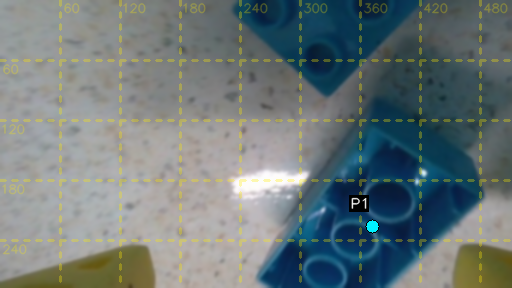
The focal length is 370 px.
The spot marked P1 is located 2.0cm from the end effector's fingertips.
